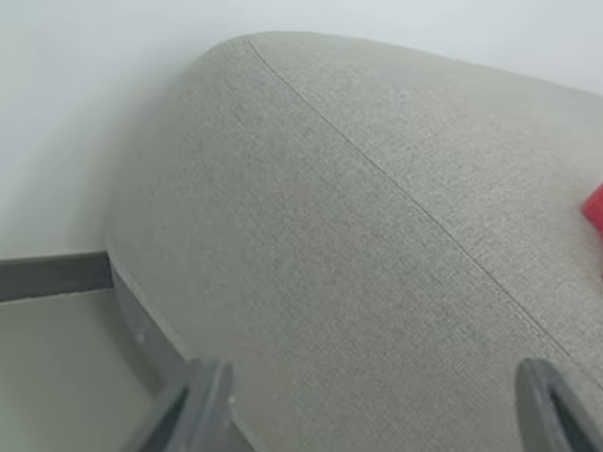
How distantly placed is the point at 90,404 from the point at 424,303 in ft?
1.110

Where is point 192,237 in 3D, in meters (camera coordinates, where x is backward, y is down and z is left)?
(-0.531, 0.010, 0.077)

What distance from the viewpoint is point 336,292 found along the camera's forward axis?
17.80 inches

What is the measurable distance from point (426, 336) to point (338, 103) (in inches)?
6.96

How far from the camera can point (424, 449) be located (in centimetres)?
41.0

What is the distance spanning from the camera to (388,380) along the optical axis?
1.401 feet

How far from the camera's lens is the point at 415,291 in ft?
1.396

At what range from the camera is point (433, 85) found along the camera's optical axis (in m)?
0.566

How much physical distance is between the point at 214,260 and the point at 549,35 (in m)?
0.614

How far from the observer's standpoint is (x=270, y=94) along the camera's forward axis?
0.512 metres

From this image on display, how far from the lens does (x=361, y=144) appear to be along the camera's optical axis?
0.480 m

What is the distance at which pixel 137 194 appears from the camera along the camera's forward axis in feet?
1.871

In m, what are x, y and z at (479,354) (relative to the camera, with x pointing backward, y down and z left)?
(-0.400, 0.074, -0.103)

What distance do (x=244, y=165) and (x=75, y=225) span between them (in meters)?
0.246

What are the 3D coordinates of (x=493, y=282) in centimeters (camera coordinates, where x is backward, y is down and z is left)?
(-41.5, 3.3, -11.4)

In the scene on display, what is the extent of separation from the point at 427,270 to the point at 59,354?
0.373 metres

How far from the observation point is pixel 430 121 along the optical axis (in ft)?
1.669
